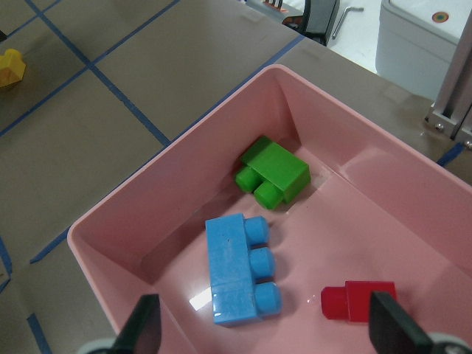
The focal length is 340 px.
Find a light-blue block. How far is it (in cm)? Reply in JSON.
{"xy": [241, 300], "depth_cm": 29.4}
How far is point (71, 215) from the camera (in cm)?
42.4
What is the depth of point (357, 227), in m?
0.33
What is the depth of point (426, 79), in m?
0.43
